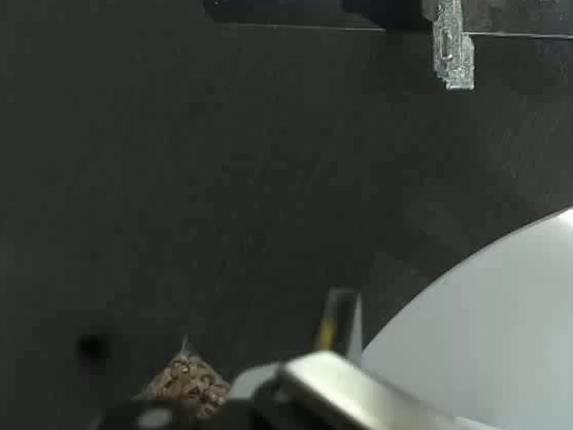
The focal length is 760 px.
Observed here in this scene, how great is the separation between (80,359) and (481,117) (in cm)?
100.1

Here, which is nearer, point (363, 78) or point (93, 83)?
point (363, 78)

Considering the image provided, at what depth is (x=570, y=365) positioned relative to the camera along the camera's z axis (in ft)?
2.347

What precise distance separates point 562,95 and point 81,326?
1.110m

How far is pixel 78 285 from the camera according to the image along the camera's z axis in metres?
1.709

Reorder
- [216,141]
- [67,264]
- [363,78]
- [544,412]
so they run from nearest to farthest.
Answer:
[544,412] < [363,78] < [216,141] < [67,264]

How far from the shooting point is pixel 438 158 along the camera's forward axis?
1.447 meters

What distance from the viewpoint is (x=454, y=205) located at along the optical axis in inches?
56.91

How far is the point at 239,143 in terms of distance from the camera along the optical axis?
156.8 cm

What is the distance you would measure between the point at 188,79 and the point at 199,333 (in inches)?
20.75

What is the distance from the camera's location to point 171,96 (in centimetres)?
158.8

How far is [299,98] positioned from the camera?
1517mm

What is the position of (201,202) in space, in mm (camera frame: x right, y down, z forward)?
(-168, -26, 1610)

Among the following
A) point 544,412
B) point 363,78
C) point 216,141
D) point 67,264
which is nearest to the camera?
point 544,412

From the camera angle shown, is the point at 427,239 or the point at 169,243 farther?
the point at 169,243

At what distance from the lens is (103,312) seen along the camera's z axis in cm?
170.3

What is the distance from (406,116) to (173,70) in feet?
1.566

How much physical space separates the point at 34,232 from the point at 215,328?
433 millimetres

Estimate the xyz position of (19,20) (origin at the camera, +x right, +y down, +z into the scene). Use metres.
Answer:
(-0.507, -0.379, 1.586)

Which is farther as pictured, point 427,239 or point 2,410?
point 2,410

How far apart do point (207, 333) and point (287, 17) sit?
1.149m

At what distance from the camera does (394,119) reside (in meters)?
1.462

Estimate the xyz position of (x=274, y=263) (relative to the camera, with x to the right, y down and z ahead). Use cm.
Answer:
(-2.1, 10.0, 158.6)
